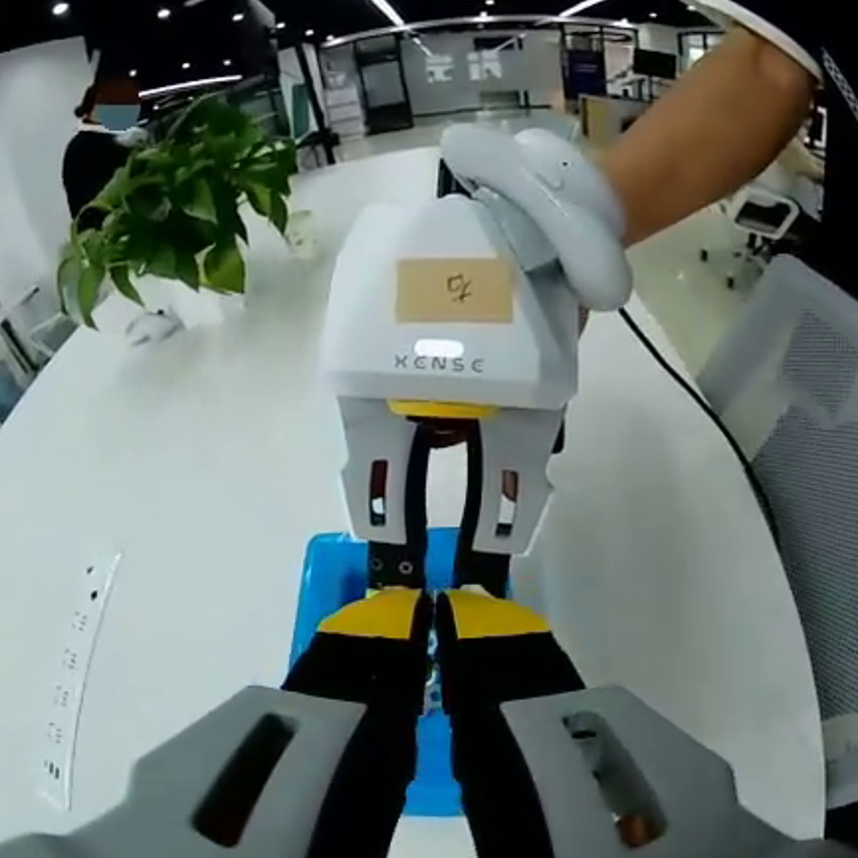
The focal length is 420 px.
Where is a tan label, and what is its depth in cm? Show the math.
Pixel: (436, 290)
Edge pixels: (397, 290), (512, 290)
Span in the image = 512 - 397 = 115 px
Physical span ≈ 2.5 cm
Depth = focal length * physical span / span in the image = 420 * 2.5 / 115 = 9.1 cm
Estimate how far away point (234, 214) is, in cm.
47.7
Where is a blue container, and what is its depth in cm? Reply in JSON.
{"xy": [335, 559], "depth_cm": 25.7}
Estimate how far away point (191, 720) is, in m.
0.196
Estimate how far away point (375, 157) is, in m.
1.410
